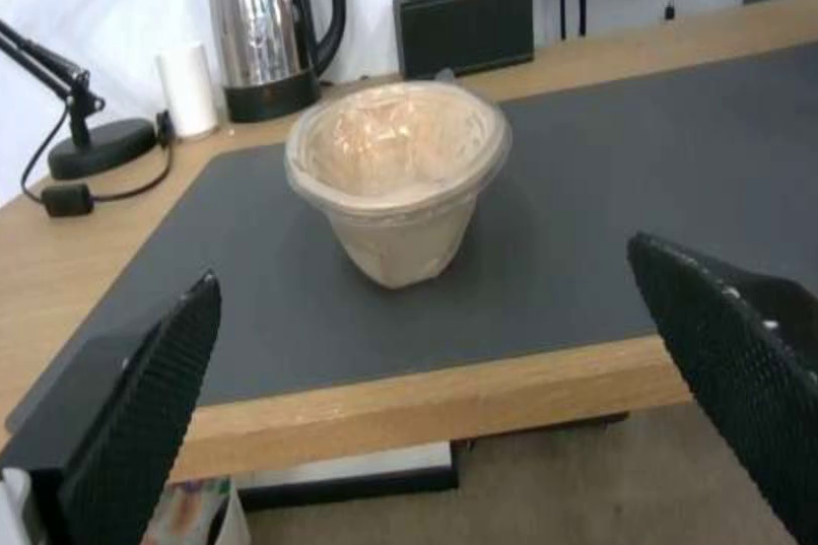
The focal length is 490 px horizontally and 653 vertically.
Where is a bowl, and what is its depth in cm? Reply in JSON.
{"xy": [396, 160], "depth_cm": 40.5}
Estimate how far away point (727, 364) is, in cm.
9.0
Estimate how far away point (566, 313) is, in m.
0.26
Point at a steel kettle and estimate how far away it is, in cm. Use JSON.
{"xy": [274, 57], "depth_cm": 71.3}
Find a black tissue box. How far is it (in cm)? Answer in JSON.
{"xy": [473, 28], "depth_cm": 72.4}
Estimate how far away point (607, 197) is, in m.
0.36
